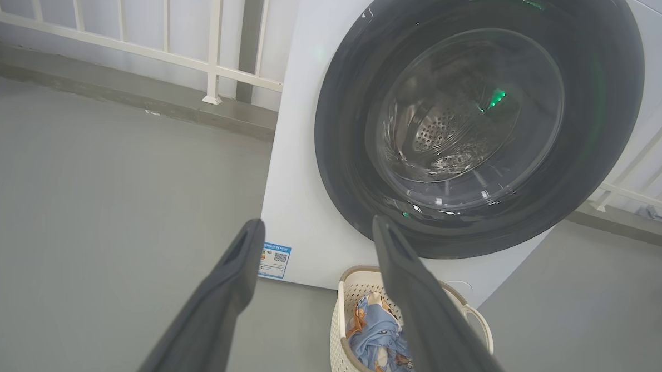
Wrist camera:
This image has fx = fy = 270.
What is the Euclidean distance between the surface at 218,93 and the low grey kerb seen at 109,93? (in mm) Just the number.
429
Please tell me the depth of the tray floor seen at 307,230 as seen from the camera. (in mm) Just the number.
Not in the image.
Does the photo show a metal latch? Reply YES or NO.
NO.
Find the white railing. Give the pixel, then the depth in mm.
137,43, 1061 mm
